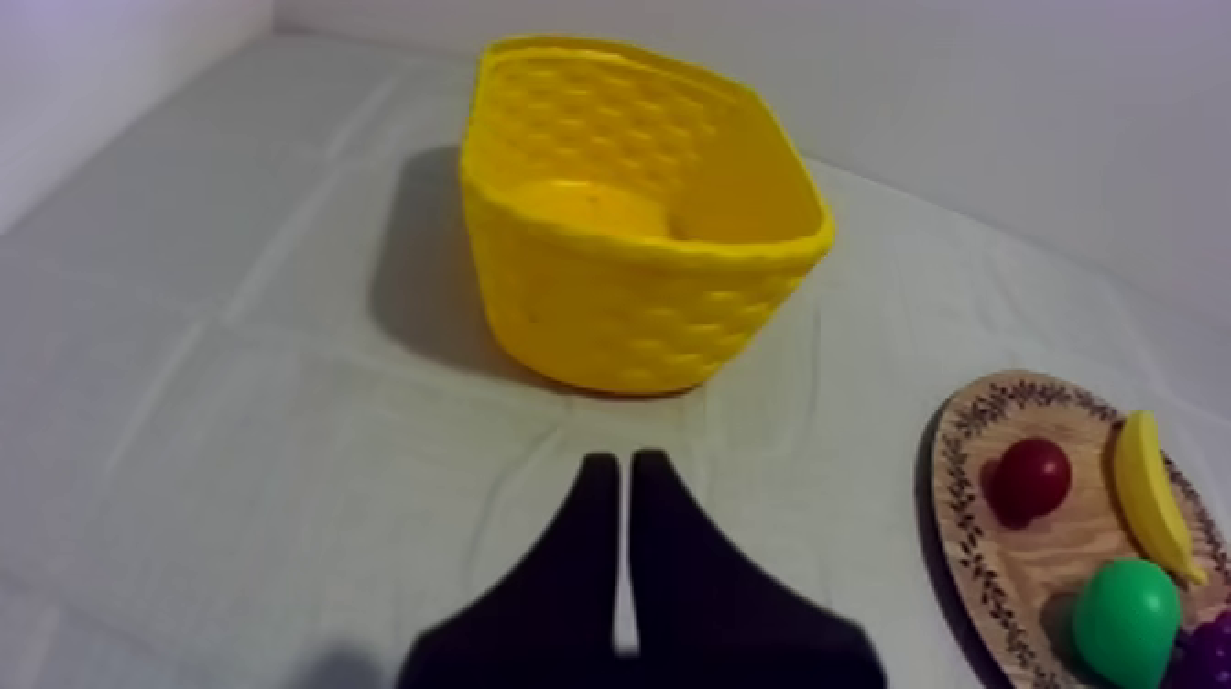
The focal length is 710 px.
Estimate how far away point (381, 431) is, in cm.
34.0
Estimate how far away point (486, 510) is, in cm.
32.2
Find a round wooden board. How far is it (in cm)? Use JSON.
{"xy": [1019, 568], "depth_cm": 36.0}
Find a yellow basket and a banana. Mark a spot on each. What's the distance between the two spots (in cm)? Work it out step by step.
Yellow basket: at (664, 279), depth ≈ 31.9 cm
Banana: at (1143, 486), depth ≈ 39.9 cm
Offset in the image plane ≈ 38.2 cm
Depth offset = 39.9 - 31.9 = 8.0 cm
Distance = √(offset in the image plane² + depth offset²) = √(38.2² + 8.0²) = 39.0 cm
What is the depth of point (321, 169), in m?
0.49
